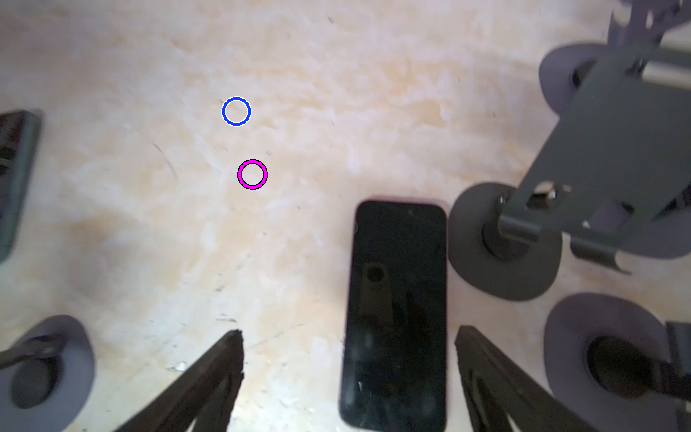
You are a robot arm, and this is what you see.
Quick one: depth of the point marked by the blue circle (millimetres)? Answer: 237 mm
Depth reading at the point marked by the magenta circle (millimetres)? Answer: 218 mm
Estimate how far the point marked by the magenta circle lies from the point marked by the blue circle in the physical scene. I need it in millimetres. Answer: 67 mm
